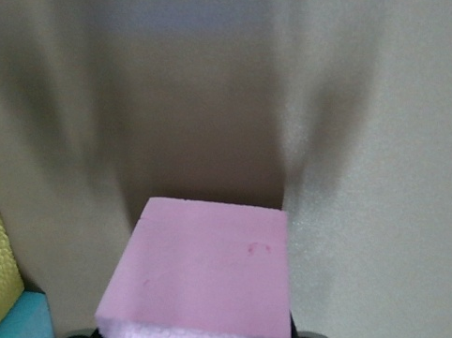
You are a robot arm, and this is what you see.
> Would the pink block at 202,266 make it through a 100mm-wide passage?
yes
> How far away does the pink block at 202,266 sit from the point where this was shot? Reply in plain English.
130mm, roughly.
